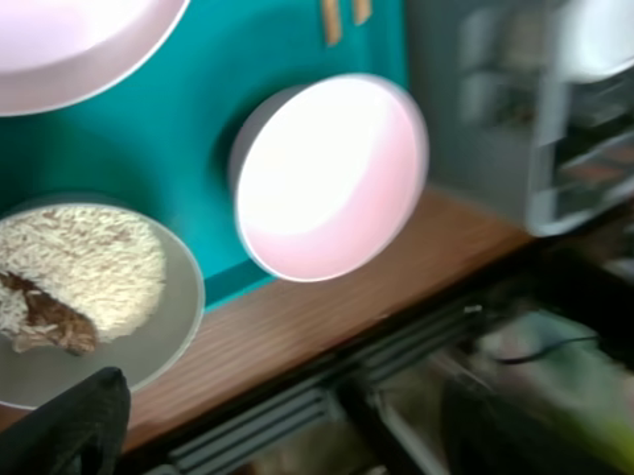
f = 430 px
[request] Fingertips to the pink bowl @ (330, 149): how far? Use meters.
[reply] Distance is 0.183 m.
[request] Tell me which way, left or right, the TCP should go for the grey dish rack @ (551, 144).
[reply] My answer: right.
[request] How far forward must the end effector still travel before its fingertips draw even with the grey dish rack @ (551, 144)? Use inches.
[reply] Still 5.8 in.
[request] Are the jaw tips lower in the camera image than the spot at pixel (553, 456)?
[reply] No.
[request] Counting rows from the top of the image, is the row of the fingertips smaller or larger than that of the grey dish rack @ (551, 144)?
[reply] The row number is larger for the fingertips.
